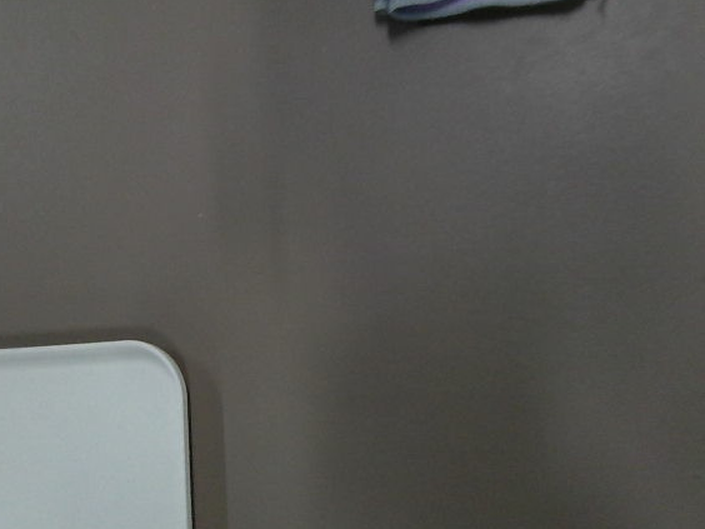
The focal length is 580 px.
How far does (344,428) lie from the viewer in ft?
1.06

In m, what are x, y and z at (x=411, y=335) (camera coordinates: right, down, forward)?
(0.033, 0.039, 0.318)

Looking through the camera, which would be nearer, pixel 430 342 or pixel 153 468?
pixel 430 342

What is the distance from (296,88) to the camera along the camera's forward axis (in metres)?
0.35

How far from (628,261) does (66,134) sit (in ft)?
1.16

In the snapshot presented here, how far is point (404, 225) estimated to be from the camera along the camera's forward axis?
1.061 ft

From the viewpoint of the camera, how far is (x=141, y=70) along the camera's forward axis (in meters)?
0.38

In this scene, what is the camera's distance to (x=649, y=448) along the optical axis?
28.1cm

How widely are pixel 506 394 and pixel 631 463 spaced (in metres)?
0.07

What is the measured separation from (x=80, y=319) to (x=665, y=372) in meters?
0.34

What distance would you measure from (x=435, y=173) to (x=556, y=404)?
0.456 ft

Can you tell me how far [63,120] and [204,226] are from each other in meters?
0.13

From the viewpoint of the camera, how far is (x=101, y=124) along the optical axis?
38.3 centimetres

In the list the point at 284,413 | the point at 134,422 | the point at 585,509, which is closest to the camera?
the point at 585,509

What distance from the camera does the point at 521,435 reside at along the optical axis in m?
0.30

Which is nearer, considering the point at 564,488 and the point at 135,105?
the point at 564,488

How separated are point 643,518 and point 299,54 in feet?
1.03

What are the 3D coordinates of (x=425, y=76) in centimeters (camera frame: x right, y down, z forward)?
(4.1, -10.6, 32.6)

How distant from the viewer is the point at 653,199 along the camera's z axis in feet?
0.95

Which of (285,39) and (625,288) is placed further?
(285,39)

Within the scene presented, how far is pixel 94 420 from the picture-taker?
36.4 centimetres

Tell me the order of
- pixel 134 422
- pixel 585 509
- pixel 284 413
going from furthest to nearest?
pixel 134 422
pixel 284 413
pixel 585 509

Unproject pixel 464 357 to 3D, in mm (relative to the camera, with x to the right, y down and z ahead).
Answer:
(60, 50, 309)
